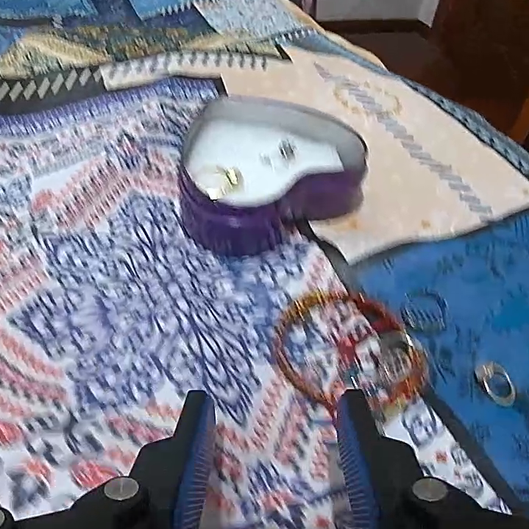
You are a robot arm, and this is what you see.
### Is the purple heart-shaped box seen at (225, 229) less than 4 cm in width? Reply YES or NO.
NO

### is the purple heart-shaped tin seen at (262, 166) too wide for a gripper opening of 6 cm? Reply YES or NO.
YES

